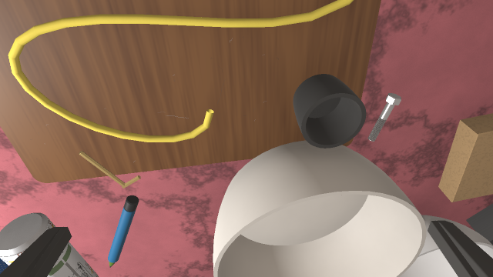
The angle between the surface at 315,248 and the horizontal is 72°.
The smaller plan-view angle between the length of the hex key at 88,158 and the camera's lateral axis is 58°.
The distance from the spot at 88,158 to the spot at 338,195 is 28.3 cm.
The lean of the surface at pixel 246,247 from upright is 18°.
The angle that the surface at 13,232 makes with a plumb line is 0°.
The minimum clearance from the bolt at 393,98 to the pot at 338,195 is 1.8 cm.
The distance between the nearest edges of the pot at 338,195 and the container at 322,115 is 1.0 cm.
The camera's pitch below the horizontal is 52°.
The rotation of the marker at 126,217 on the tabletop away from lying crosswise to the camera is 66°.
